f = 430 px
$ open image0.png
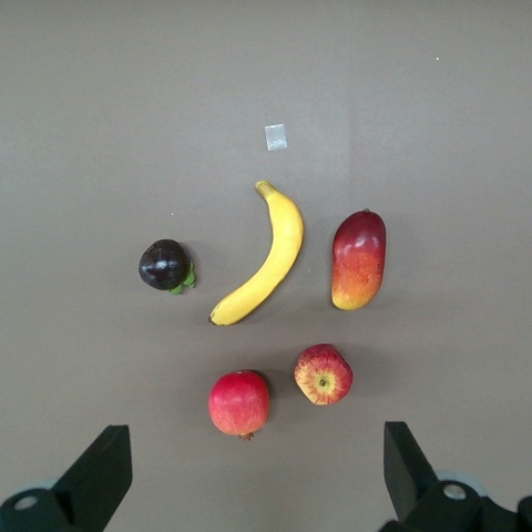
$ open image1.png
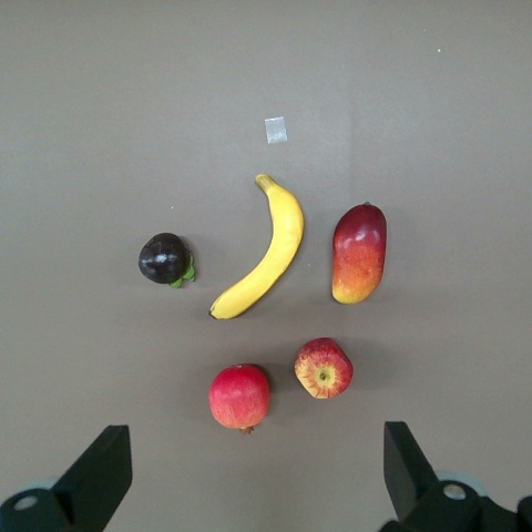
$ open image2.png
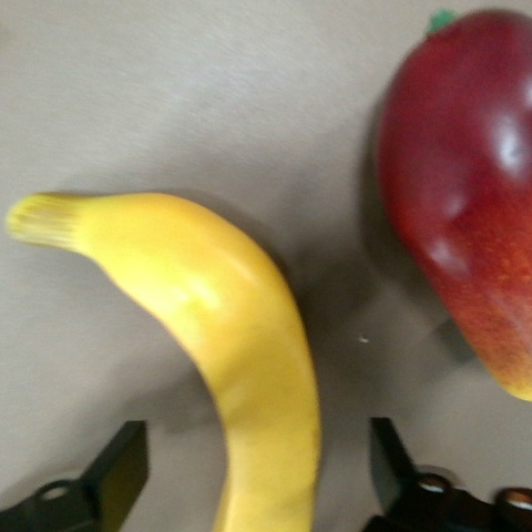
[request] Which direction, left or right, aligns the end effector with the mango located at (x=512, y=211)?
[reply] Right.
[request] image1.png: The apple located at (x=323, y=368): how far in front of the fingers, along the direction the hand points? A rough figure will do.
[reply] 0.34 meters.
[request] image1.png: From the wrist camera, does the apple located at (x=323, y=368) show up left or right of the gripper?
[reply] Right.
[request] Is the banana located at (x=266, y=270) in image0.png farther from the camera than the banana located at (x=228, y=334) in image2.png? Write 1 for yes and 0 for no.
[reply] 1
